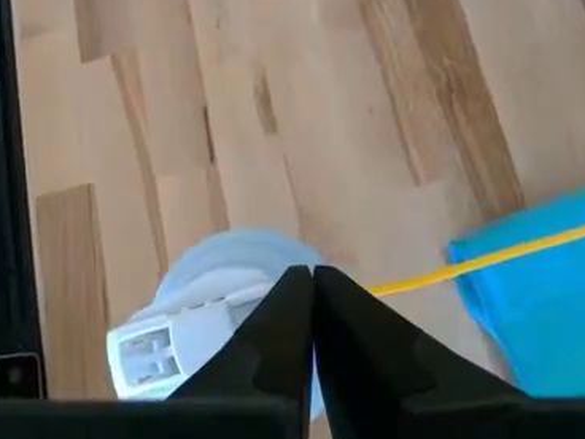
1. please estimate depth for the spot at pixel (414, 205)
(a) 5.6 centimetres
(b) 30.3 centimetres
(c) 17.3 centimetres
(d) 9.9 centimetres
b
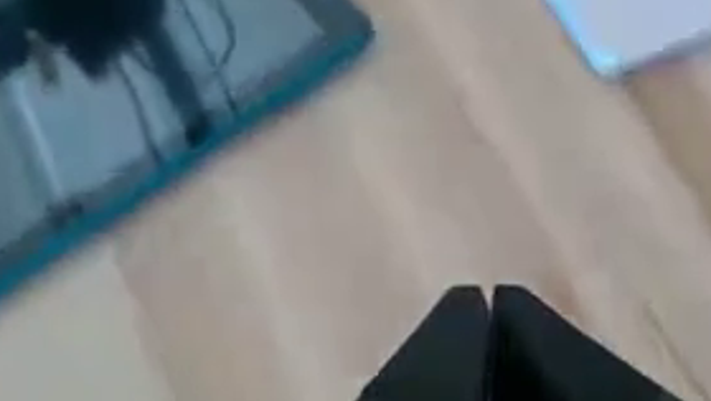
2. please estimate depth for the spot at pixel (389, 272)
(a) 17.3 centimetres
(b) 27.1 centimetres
b
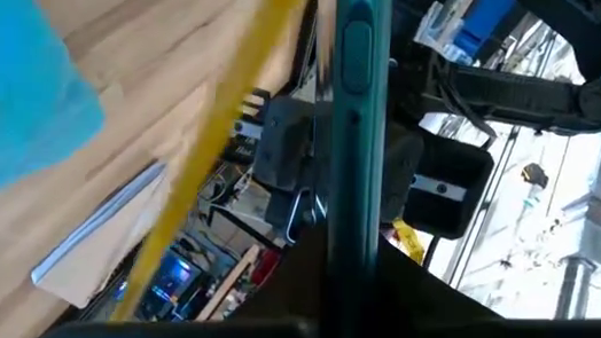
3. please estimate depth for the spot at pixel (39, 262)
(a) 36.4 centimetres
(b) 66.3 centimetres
a
